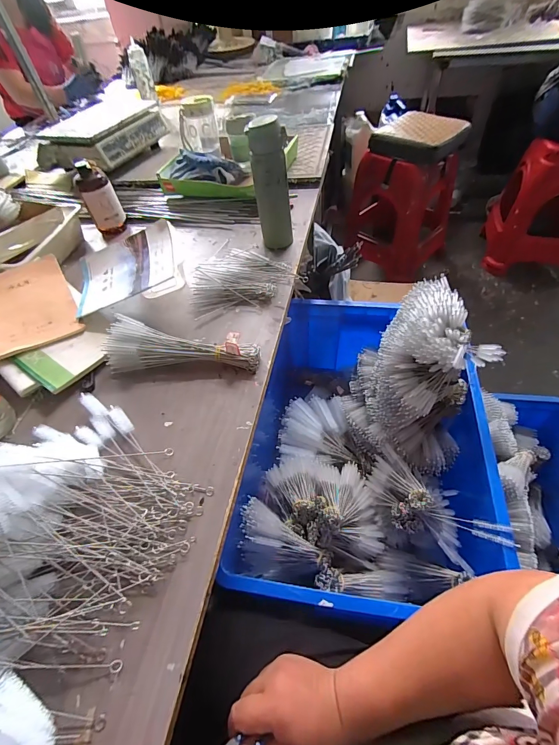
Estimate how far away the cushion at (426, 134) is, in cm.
137.9
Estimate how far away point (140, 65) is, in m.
1.252
